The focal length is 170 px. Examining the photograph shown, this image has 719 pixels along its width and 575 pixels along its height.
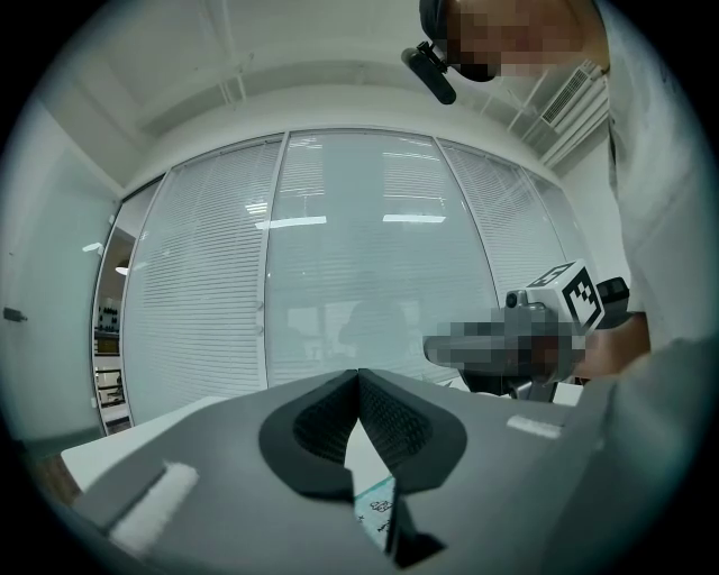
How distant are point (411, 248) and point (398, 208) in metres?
0.225

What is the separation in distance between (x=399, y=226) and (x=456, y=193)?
0.484 meters

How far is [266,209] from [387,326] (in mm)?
770

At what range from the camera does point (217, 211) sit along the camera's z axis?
71.1 centimetres

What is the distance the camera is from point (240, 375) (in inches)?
21.48

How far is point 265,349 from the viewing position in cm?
58.2

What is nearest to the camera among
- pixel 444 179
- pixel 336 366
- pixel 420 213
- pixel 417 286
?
pixel 336 366

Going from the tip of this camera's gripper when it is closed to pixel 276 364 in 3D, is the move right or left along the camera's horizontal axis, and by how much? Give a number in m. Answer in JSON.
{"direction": "left", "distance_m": 0.326}

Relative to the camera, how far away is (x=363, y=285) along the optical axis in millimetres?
675

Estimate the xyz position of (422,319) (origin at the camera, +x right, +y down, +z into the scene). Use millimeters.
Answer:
(258, 130, 663)

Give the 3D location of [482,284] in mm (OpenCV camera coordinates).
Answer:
(598, -15, 723)

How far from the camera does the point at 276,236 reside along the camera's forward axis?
2.288ft

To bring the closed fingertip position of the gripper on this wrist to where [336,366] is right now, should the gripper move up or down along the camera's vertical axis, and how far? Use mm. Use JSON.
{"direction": "down", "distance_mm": 243}

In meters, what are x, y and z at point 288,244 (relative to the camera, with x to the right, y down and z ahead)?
(-0.312, -0.190, 0.692)

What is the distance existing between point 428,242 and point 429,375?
0.588 m

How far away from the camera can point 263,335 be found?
587 millimetres

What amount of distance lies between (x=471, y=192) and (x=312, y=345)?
123.3cm

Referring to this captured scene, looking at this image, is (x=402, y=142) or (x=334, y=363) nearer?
(x=334, y=363)

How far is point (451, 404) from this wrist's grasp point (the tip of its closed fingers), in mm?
60

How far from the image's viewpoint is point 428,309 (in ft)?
2.213

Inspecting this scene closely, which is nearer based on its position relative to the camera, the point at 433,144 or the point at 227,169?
the point at 227,169

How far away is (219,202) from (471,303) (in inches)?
55.35

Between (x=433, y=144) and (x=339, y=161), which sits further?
(x=433, y=144)

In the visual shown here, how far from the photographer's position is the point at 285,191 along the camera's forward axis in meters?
0.757

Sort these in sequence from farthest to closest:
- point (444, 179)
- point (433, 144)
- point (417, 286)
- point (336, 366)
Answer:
1. point (433, 144)
2. point (444, 179)
3. point (417, 286)
4. point (336, 366)

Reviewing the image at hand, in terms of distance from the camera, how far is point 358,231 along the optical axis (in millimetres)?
728

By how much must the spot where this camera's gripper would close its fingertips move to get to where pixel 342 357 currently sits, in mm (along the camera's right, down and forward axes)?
(-75, 210, 497)
